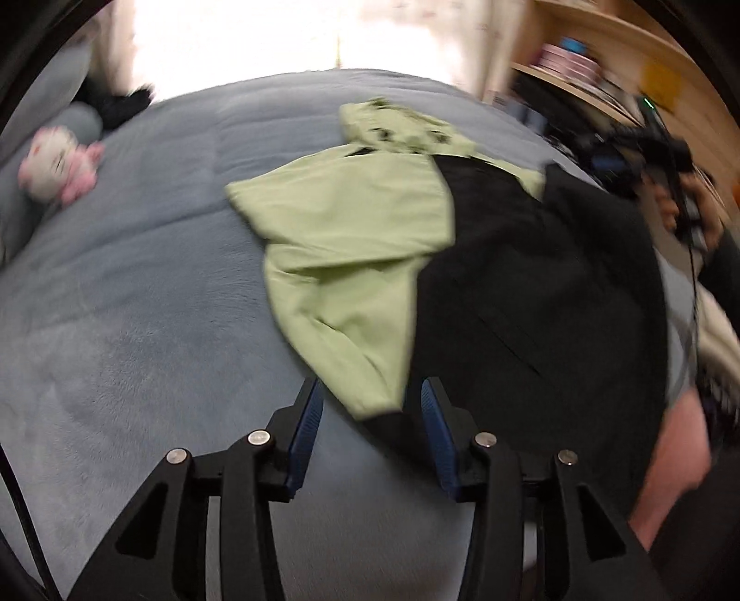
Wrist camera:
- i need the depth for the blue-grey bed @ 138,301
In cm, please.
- The blue-grey bed @ 138,301 lies at roughly 19.8 centimetres from the camera.
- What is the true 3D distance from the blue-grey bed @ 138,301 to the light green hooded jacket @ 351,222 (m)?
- A straight line from the blue-grey bed @ 138,301 to the light green hooded jacket @ 351,222 would be 0.221 metres long.
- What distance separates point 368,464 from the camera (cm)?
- From the viewpoint of this photo, point 368,464 is 15.2 centimetres away.
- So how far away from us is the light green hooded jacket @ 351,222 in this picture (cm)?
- From where the picture was taken, the light green hooded jacket @ 351,222 is about 27.1 centimetres away.
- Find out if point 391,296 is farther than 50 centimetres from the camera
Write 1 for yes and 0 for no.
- 0
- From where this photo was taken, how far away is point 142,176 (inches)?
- From the viewpoint of this photo, point 142,176 is 13.1 inches away.
